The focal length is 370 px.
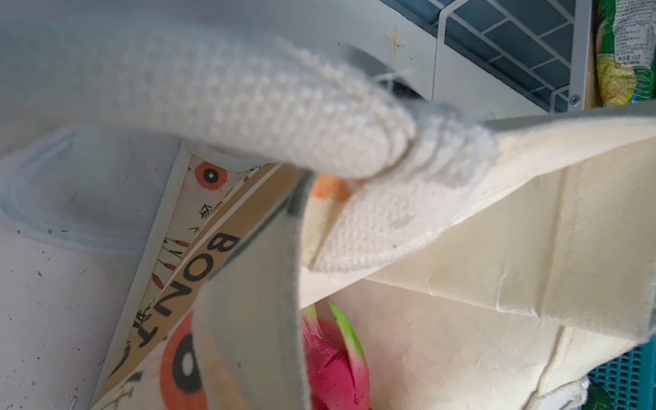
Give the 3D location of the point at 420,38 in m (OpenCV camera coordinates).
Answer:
(0.109, -0.187, 0.522)

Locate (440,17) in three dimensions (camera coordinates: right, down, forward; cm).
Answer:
(13.8, -21.7, 54.4)

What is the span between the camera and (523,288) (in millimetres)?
176

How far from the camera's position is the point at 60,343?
0.783ft

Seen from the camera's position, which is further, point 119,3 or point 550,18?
point 550,18

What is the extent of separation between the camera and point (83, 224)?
260 millimetres

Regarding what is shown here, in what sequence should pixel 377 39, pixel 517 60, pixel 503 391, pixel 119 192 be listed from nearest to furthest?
pixel 503 391
pixel 119 192
pixel 377 39
pixel 517 60

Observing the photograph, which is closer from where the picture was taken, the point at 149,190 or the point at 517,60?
the point at 149,190

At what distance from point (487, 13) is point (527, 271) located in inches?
17.74

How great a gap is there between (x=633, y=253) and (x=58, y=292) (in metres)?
0.323

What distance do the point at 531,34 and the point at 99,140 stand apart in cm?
55.0

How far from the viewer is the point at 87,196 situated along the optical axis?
26.4 centimetres

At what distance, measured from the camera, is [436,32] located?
1.796 ft

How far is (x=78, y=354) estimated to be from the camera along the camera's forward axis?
0.800 feet

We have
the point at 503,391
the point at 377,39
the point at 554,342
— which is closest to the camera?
the point at 554,342

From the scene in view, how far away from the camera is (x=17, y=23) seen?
256 millimetres

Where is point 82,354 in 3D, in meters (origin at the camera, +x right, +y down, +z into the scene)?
(-0.186, 0.105, 0.246)

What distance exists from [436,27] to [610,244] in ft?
1.515

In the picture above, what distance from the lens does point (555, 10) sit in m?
0.530

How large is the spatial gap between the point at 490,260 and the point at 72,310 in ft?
0.913

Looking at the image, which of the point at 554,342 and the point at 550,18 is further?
the point at 550,18

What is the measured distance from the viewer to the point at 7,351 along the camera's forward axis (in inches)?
8.63

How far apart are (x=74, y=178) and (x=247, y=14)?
8.36 inches
